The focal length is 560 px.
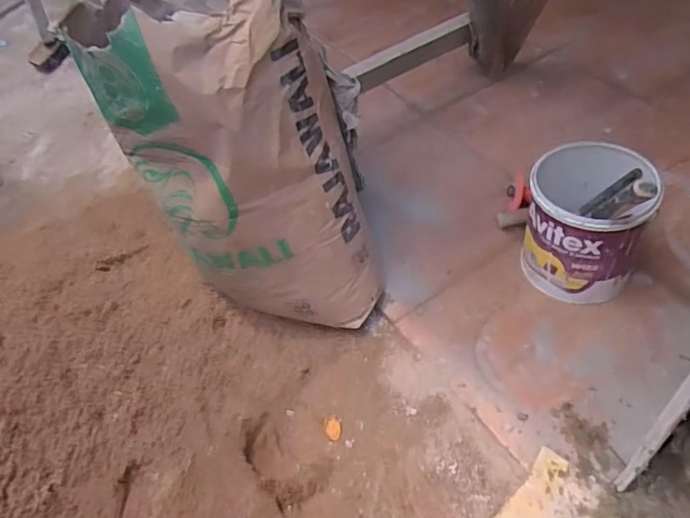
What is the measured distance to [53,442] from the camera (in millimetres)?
672

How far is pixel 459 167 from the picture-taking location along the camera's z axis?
44.26 inches

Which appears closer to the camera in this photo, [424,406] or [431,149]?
[424,406]

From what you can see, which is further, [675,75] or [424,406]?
[675,75]

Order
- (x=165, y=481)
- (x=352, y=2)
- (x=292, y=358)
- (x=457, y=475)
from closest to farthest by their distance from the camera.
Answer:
(x=165, y=481) → (x=457, y=475) → (x=292, y=358) → (x=352, y=2)

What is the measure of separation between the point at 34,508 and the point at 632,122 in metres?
1.167

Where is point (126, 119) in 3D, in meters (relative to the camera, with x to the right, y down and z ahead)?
(-0.267, -0.169, 0.687)

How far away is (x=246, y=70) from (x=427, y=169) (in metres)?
0.559

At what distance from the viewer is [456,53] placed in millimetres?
1334

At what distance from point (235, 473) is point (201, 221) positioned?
1.134ft

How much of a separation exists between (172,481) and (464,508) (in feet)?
1.288

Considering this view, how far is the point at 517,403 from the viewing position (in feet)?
2.638

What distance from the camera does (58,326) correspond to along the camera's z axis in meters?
0.791

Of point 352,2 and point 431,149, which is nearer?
point 431,149

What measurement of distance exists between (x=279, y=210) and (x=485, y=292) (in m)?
0.395

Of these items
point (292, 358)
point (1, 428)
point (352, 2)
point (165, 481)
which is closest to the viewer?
point (1, 428)

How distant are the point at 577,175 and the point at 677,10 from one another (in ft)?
2.318

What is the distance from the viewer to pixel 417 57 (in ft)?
3.838

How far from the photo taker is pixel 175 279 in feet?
3.237

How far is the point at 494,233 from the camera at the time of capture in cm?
99.6

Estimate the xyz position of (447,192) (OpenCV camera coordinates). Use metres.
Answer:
(0.197, -0.128, 1.073)

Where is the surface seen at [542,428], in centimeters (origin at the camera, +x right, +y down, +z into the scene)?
(27.4, 23.5, 77.6)

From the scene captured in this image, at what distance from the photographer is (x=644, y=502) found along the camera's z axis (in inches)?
27.25
